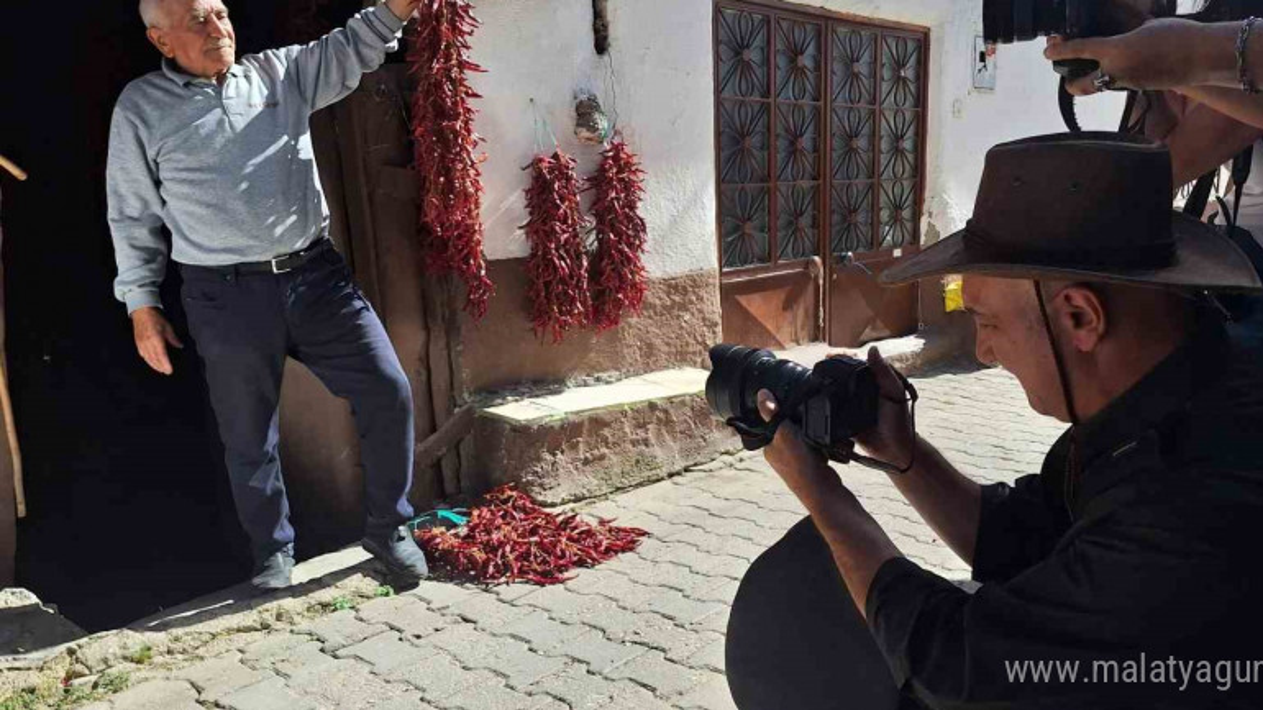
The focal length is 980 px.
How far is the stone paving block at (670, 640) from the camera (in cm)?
308.4
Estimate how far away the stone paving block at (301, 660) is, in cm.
298.6
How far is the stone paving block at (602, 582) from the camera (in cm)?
352.7
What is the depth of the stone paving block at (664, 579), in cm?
357.4
